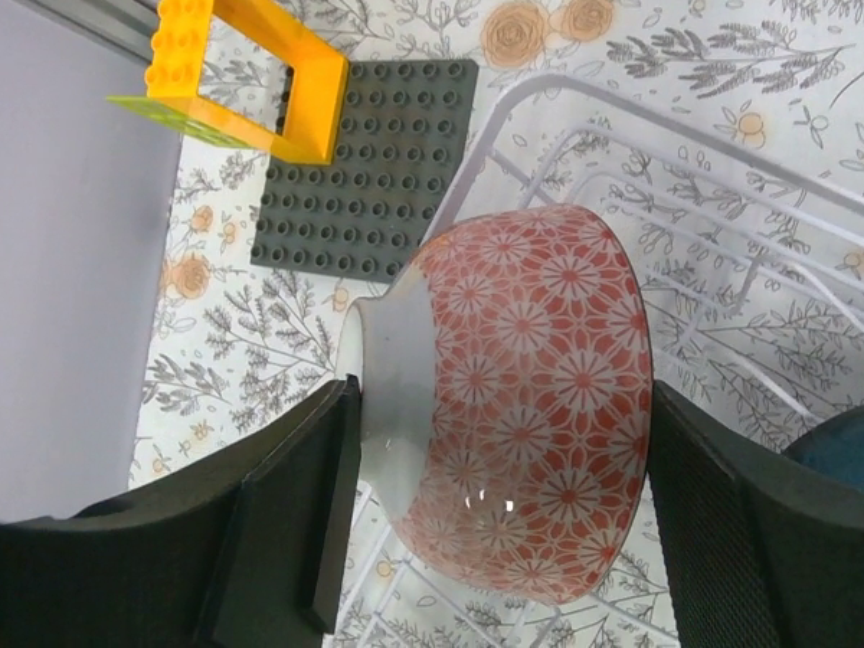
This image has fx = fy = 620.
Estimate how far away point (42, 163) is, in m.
0.382
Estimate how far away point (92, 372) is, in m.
0.422
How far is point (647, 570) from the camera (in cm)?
28.2
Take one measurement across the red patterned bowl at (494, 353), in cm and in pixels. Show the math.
Actual span: about 8.8 cm
Edge pixels: (462, 221), (554, 602)
Span in pixels = sqrt((554 - 462)^2 + (602 - 221)^2) = 392 px
